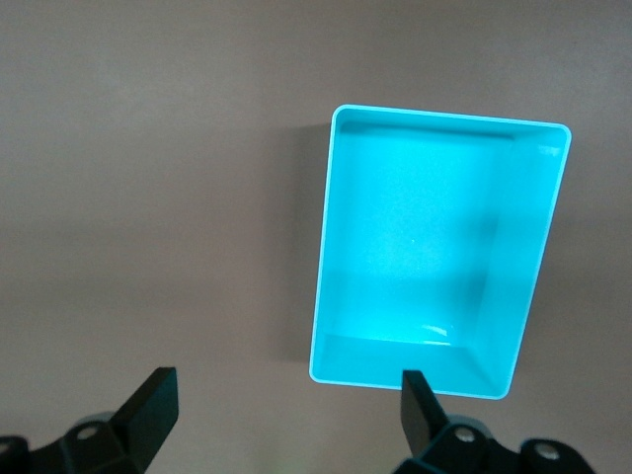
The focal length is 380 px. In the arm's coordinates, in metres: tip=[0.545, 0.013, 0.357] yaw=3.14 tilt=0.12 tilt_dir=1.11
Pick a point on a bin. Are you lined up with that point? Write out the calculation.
Bin: at (425, 237)
Going straight down, the gripper lands at: (320, 230)
Error right in the image ≈ 0.128 m
Error up in the image ≈ -0.011 m
Image right, in the arm's axes = (cos(yaw), sin(yaw)) = (cos(3.14), sin(3.14)) = (-1.000, 0.002)
Image up, in the arm's axes = (-sin(yaw), cos(yaw)) = (-0.002, -1.000)
Move = error right × image right + error up × image up = 0.128 × (-1.000, 0.002) + (-0.011) × (-0.002, -1.000) = (-0.128, 0.011) m
Target = tip + move = (0.545, 0.013) + (-0.128, 0.011) = (0.417, 0.024) m
Distance to move = √((-0.128)² + 0.011²) = 0.128 m
Lined up (within 0.02 m)? 0.128 ≥ 0.02, so no
